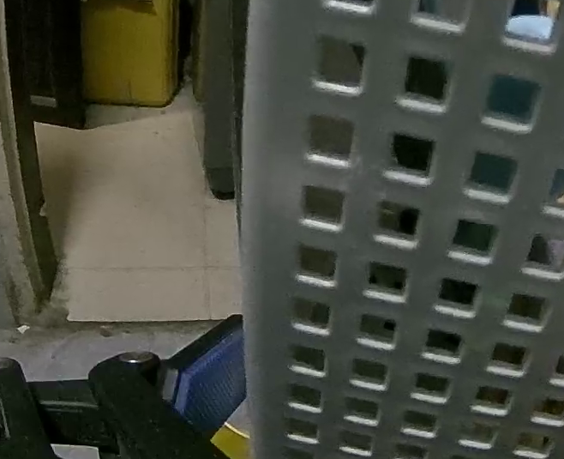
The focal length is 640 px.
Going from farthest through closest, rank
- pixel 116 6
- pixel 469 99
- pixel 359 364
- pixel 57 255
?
pixel 116 6, pixel 57 255, pixel 359 364, pixel 469 99

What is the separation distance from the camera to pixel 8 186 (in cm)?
102.1

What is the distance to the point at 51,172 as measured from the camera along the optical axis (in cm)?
158.5

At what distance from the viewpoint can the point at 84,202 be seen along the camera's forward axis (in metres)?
1.503

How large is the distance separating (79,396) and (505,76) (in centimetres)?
8.1

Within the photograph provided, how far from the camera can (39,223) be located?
1.183m

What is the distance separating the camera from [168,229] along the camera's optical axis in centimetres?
145.0

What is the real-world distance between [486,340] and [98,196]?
1.519 meters

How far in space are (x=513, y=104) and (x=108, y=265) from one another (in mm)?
1341

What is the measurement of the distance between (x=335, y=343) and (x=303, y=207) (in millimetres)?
22

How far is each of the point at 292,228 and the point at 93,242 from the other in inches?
54.50

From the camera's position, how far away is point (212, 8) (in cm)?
128.7

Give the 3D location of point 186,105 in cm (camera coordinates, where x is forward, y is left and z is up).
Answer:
(186.2, 28.9, 35.8)

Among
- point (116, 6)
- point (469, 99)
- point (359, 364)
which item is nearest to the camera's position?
point (469, 99)

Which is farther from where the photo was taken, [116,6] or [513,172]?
[116,6]

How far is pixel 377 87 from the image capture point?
0.221 feet

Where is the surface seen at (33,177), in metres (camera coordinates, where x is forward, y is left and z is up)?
(1.135, 0.468, 0.087)

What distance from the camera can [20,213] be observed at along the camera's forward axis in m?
1.078

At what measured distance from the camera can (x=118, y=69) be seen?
1760 mm

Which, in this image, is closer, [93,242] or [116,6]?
[93,242]

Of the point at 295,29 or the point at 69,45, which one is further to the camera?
the point at 69,45

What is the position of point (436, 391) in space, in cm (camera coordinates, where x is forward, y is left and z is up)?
(9.3, -2.2, -2.5)

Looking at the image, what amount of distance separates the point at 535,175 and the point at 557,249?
1.2 cm
